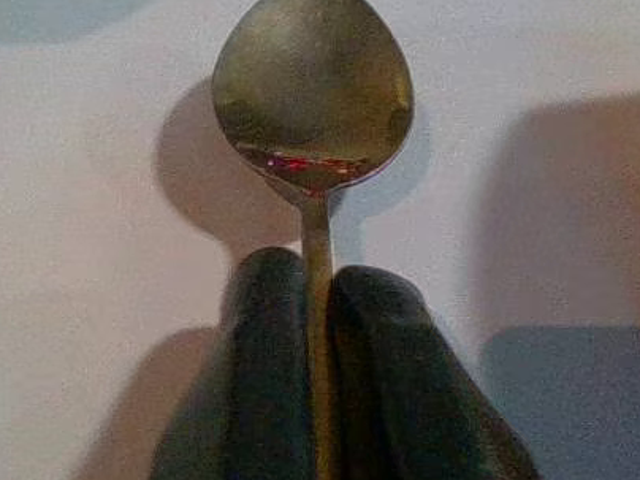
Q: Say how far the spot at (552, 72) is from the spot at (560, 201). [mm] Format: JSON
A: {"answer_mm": 41}
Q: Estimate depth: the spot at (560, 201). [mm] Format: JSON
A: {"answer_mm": 139}
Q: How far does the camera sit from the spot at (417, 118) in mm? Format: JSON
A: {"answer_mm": 150}
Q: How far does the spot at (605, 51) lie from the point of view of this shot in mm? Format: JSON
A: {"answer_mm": 169}
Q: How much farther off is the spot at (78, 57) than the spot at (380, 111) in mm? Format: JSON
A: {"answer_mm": 26}
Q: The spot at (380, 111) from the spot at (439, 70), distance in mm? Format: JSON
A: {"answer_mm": 39}
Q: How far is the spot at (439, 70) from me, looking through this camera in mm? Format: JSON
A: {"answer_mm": 159}
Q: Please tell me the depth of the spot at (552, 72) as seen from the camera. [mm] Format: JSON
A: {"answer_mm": 163}
